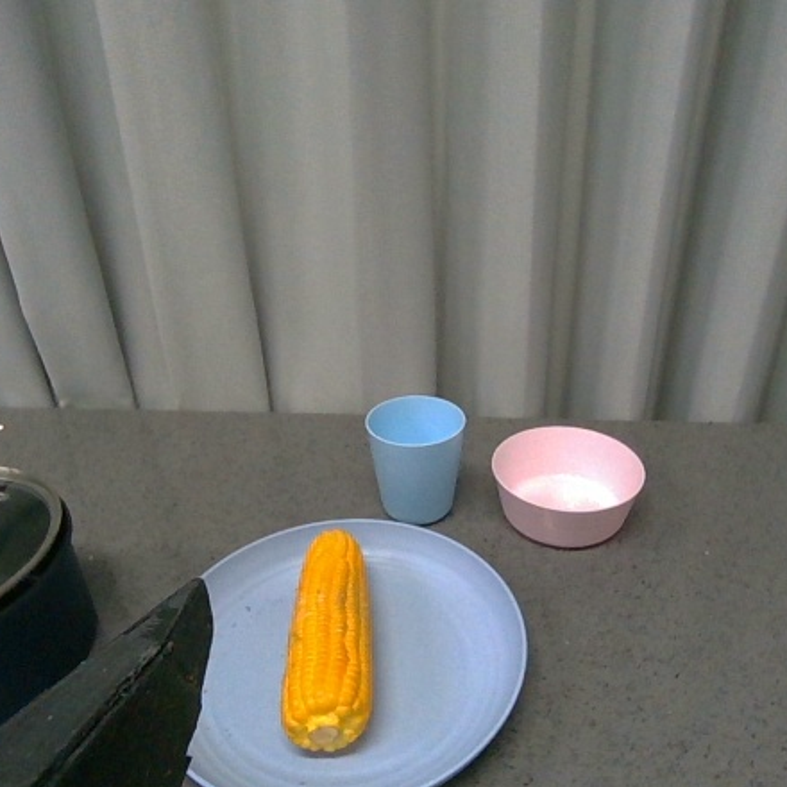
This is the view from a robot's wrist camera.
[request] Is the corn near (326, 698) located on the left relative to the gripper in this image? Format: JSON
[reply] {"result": true}
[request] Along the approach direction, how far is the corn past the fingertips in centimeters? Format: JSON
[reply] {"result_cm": 17.7}
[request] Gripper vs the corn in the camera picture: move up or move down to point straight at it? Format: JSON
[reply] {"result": "down"}
